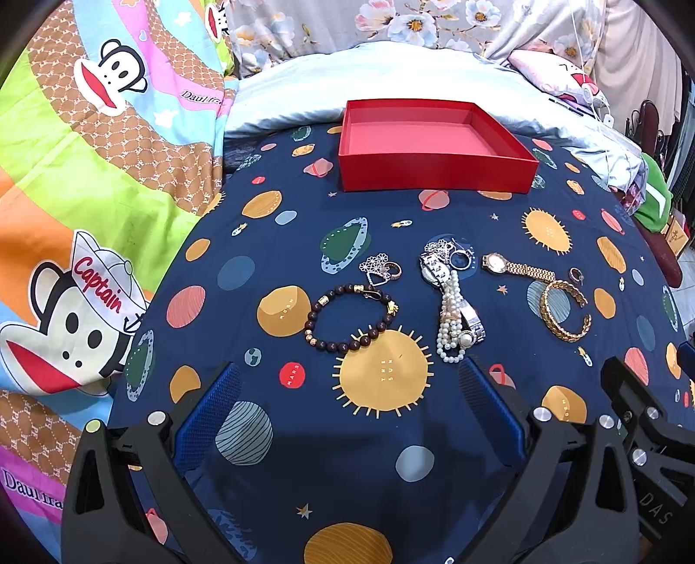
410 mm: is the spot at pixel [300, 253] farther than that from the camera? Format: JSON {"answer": false}
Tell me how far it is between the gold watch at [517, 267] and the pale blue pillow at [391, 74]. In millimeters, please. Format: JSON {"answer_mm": 690}
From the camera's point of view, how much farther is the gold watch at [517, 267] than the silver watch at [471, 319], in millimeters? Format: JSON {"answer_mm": 29}
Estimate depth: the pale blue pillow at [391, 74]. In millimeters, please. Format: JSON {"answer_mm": 586}
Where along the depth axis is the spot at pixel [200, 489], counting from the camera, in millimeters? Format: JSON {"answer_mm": 126}
